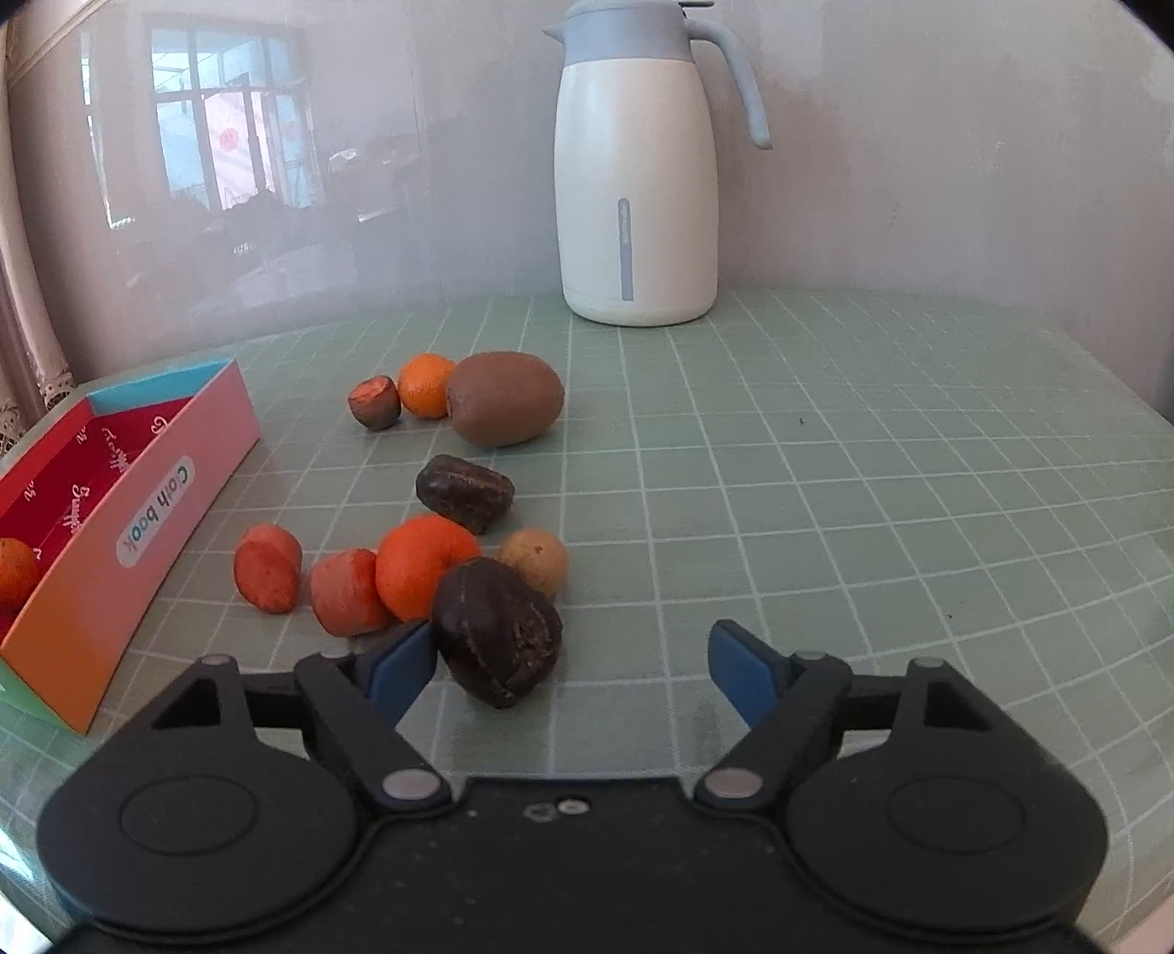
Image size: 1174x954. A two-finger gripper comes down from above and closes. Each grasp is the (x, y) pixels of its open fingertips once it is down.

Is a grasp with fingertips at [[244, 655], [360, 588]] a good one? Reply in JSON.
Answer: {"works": false, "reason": "misses"}

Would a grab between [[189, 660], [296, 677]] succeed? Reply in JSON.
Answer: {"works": false, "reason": "misses"}

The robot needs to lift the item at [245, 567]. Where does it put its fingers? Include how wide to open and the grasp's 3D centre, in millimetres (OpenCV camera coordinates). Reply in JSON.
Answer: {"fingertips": [[225, 615], [328, 550]], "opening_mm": 55, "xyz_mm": [-127, 36, 206]}

